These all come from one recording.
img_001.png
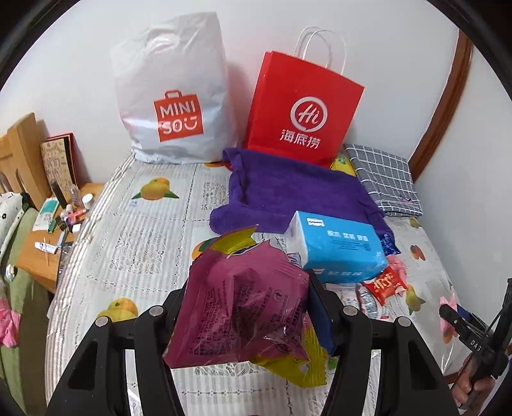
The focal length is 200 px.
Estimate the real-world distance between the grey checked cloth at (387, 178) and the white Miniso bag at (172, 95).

approx. 63.8 centimetres

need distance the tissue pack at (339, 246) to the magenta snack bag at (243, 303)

approx. 20.7 centimetres

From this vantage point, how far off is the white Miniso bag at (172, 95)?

approx. 27.9 centimetres

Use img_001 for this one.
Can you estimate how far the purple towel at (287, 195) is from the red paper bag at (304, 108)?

approx. 19.4 centimetres

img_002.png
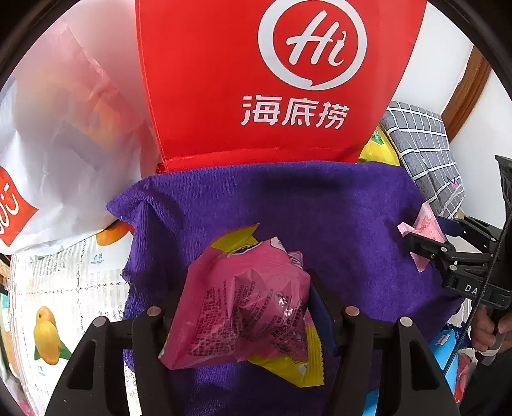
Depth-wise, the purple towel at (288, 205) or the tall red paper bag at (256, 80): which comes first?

the tall red paper bag

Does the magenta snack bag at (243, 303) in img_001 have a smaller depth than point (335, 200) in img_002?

yes

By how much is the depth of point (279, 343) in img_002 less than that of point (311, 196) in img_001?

33.0 centimetres

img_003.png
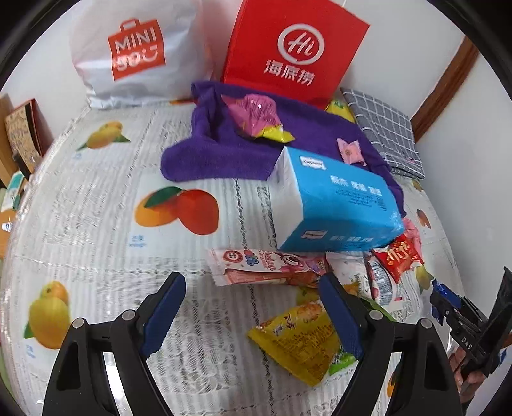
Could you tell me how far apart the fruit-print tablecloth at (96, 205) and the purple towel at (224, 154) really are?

approx. 14.5 centimetres

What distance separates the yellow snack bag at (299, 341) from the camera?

approx. 11.9 centimetres

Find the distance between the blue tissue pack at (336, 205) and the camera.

approx. 15.9 centimetres

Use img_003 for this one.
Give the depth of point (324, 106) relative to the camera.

approx. 35.4 centimetres

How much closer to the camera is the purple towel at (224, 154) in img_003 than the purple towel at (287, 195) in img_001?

20.5 centimetres

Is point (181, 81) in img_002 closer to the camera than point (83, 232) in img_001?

yes

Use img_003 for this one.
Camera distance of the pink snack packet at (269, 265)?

approx. 14.5 centimetres

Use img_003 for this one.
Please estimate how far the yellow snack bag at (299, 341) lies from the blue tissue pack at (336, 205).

approx. 11.4 centimetres

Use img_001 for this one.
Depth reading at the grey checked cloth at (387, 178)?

approx. 52.3 centimetres

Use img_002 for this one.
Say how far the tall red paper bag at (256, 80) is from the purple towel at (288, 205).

approx. 11.9 centimetres

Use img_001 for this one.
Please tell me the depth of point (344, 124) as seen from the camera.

approx. 38.9 centimetres

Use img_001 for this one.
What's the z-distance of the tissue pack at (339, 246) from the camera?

approx. 24.8 centimetres

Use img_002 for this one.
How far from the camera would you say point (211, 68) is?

approx. 9.2 centimetres

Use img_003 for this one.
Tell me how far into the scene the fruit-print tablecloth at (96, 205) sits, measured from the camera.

approx. 15.4 centimetres

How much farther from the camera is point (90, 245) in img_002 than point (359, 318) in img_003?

8.0 centimetres

